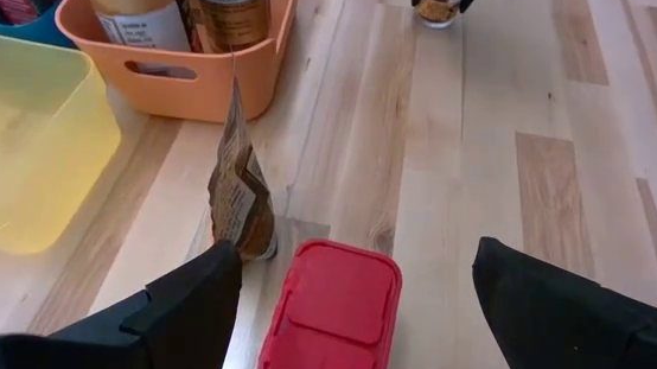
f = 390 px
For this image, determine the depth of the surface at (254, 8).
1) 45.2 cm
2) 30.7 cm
2
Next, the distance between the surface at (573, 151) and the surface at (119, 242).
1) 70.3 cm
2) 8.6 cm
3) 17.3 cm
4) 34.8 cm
4
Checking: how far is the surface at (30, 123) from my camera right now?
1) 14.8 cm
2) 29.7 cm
2
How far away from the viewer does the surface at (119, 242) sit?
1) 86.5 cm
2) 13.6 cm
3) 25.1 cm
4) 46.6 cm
3
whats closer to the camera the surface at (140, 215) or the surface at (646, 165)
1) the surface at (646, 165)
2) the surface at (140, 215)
2
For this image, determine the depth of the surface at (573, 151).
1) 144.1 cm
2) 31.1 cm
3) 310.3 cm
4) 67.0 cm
2
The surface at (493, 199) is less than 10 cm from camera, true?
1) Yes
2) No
2
